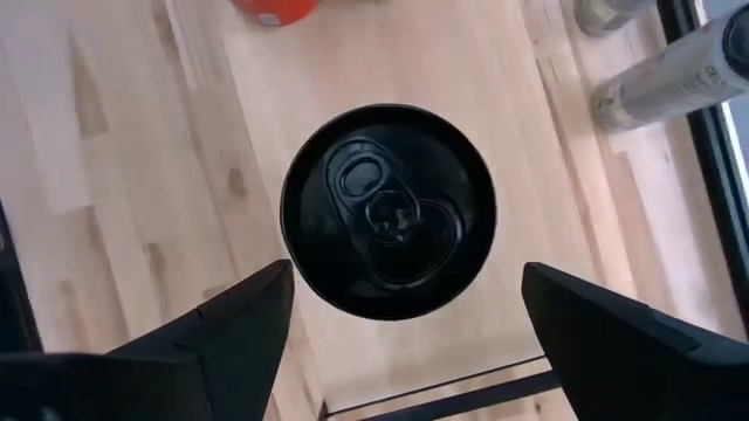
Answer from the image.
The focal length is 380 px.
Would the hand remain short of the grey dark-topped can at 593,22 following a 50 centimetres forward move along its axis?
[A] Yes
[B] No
[B]
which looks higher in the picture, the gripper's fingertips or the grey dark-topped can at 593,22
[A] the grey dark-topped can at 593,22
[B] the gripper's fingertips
[A]
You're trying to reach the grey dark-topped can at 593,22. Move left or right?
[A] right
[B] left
[A]
